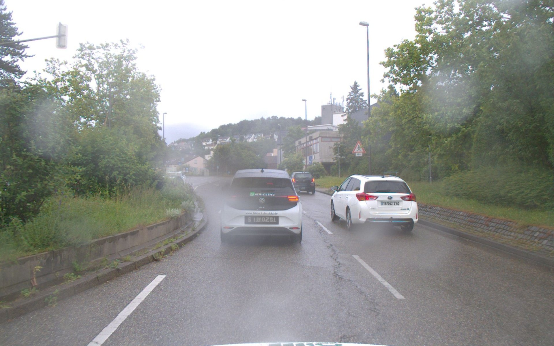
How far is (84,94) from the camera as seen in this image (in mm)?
50799

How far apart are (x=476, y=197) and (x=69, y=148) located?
43.0 ft

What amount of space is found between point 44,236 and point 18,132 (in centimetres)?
170

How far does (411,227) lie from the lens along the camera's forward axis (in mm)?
11537

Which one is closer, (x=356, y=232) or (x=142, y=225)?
(x=142, y=225)

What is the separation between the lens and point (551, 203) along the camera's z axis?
11539mm

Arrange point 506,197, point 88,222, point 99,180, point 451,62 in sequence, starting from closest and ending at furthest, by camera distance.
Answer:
point 88,222 → point 99,180 → point 506,197 → point 451,62

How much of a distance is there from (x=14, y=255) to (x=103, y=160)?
6645 mm

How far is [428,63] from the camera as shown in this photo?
21424 mm

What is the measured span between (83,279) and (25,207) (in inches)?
58.9

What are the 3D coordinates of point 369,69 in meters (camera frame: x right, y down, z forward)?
(5.41, -5.90, 28.70)

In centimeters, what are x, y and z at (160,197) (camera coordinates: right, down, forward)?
(-330, 70, 1270)

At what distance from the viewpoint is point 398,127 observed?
27103 millimetres

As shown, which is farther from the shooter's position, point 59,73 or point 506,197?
point 59,73

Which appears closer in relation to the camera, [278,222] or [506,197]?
[278,222]

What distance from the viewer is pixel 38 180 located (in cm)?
671

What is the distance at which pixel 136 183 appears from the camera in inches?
486

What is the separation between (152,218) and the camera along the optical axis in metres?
9.56

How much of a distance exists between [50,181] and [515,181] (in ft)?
38.9

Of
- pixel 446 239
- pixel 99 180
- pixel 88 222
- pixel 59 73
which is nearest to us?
pixel 88 222

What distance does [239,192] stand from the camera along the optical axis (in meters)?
9.34

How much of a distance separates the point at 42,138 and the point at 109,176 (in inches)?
229

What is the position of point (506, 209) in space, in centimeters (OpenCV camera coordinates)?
(601, 99, 1242)
